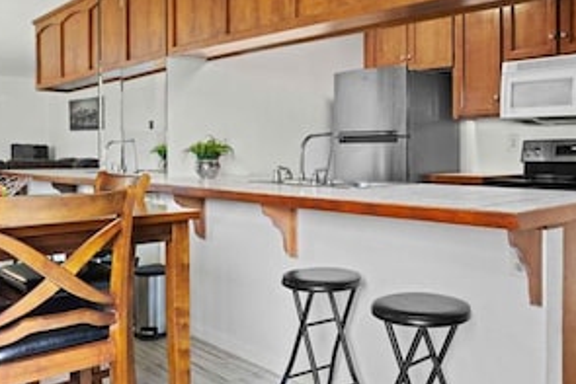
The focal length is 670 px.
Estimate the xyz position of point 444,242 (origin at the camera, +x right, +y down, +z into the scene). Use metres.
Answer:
(0.56, 0.18, 2.36)

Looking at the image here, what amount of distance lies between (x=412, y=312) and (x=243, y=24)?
7.59 ft

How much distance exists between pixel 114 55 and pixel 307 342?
3.04 meters

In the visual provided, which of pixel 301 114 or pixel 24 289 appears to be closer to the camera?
pixel 24 289

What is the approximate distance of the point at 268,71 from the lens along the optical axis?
510 centimetres

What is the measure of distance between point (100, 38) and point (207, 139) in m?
0.99

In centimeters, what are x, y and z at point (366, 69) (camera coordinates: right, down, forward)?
(61, -94, 522)

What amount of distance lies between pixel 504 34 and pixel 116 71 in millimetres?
2704

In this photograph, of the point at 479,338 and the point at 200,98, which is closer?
the point at 479,338

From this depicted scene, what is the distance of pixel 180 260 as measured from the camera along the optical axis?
6.79ft

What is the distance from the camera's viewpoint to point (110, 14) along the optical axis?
15.8 feet

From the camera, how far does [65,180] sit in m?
4.18

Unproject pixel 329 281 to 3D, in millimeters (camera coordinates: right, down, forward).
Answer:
(146, 318, 2342)

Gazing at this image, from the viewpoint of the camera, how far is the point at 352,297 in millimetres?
2500

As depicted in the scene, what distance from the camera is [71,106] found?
4.87 metres

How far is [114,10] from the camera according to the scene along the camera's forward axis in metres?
4.78

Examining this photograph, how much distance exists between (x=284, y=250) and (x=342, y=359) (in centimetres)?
60

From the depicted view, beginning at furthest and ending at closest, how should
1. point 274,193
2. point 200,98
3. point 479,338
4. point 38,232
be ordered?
point 200,98
point 274,193
point 479,338
point 38,232

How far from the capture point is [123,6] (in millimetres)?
4725

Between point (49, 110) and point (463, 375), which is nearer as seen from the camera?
point (463, 375)

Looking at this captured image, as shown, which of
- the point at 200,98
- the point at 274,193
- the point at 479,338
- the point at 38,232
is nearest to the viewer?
the point at 38,232

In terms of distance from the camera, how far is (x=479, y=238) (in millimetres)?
2234

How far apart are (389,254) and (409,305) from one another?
598 mm
